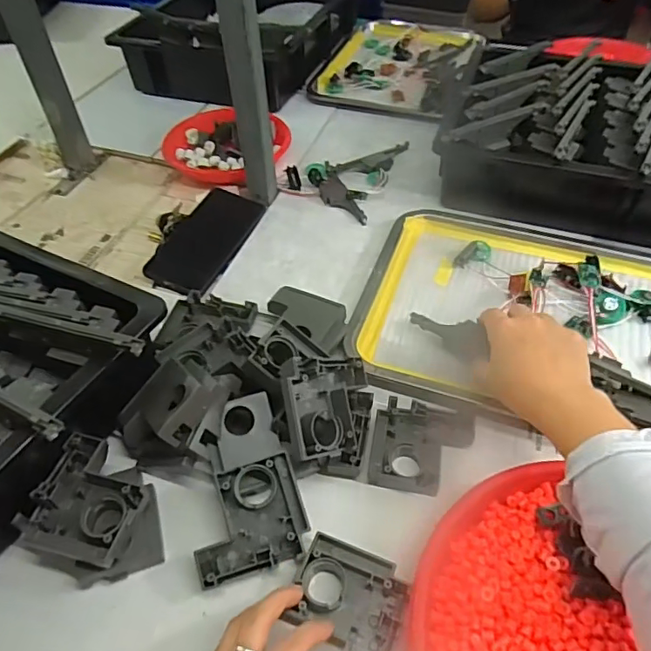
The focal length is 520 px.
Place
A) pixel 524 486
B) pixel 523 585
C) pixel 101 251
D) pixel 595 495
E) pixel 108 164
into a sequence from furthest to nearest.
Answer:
pixel 108 164, pixel 101 251, pixel 524 486, pixel 523 585, pixel 595 495

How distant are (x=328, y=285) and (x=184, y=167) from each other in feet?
1.017

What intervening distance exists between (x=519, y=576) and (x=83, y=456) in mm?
333

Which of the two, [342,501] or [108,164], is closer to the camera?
[342,501]

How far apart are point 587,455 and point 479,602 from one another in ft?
0.401

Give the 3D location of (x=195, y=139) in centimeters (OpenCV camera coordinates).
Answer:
(-19.5, -27.9, 77.9)

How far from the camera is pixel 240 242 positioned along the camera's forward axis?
0.636 metres

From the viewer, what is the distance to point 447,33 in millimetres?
1011

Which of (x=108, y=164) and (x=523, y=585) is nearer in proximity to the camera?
(x=523, y=585)

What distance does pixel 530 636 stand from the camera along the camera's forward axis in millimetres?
327

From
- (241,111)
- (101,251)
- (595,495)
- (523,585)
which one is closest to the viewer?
(595,495)

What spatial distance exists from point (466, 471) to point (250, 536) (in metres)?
0.182

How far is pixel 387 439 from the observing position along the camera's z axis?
44.5 centimetres

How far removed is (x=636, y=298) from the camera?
537 mm

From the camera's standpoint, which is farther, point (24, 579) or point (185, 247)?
point (185, 247)

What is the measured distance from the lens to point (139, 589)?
0.376 metres

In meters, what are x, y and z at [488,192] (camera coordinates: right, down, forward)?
(0.213, -0.174, 0.673)

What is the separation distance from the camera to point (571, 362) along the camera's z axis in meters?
0.377

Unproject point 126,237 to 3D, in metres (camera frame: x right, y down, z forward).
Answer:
(-0.257, -0.114, 0.671)

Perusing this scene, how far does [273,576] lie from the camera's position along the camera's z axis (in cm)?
37.9

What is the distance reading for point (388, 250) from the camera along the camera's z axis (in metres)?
0.603

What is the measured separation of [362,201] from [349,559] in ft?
1.464

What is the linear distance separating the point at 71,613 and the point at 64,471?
3.89 inches
